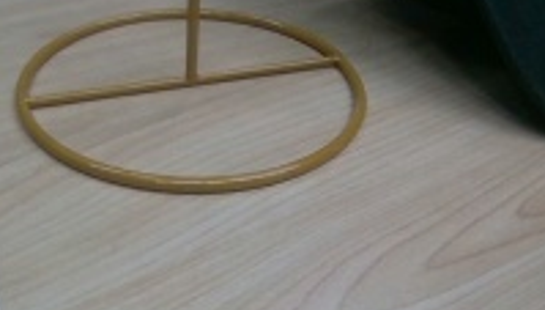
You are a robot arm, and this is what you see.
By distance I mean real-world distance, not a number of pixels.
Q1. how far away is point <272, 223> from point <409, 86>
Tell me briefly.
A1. I get 4.9 inches.

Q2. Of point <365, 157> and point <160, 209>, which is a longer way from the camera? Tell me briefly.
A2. That's point <365, 157>.

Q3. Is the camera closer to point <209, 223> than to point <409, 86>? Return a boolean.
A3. true

